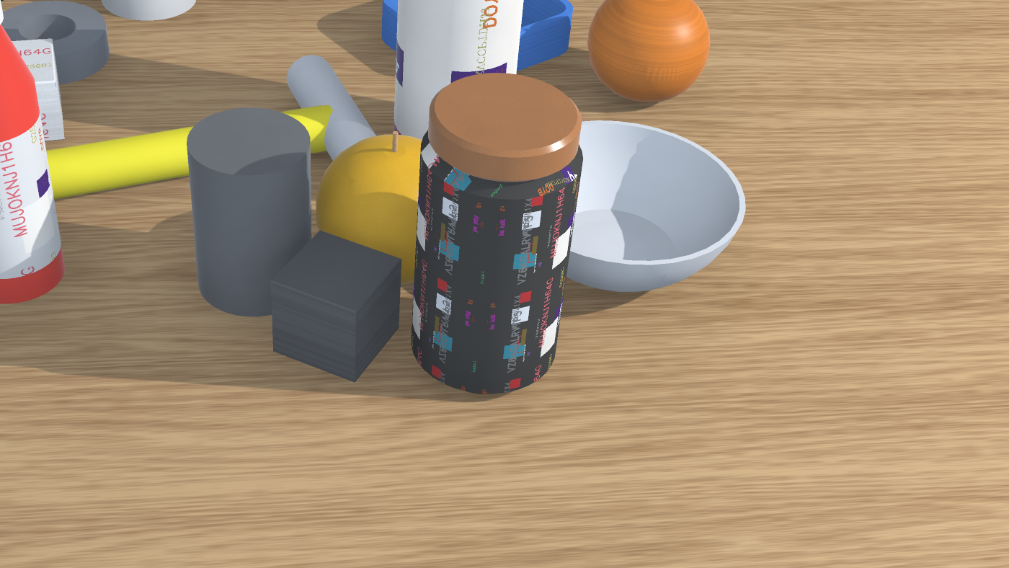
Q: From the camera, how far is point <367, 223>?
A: around 0.612 metres
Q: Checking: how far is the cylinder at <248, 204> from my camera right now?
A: around 0.589 metres
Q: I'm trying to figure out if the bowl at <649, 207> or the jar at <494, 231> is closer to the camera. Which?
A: the jar
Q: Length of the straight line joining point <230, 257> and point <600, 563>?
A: around 0.217 metres
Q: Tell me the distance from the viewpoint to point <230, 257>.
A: around 0.608 metres
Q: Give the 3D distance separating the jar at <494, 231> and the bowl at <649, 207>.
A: around 0.192 metres
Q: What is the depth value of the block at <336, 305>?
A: around 0.577 metres
